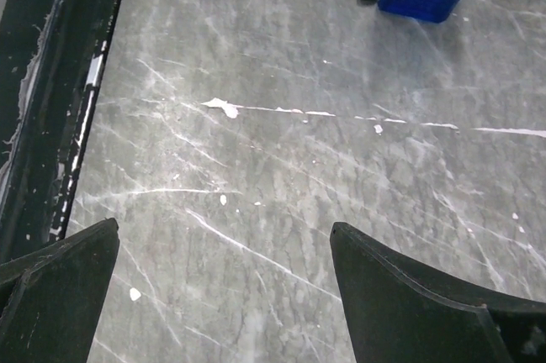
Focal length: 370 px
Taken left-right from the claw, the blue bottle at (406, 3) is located 6.0 in to the right.
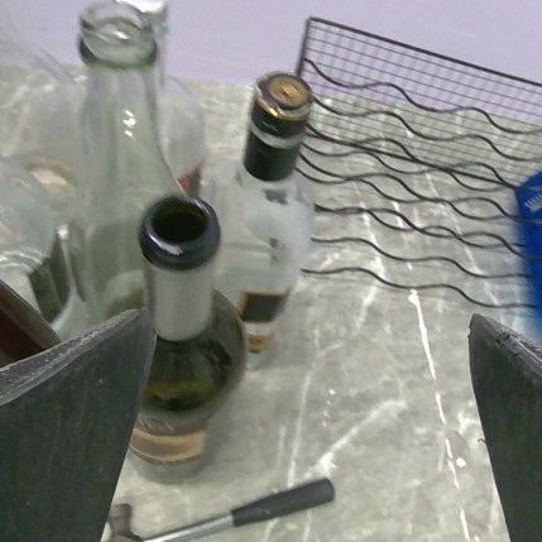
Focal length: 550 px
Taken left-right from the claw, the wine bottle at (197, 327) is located 2.1 in to the left.
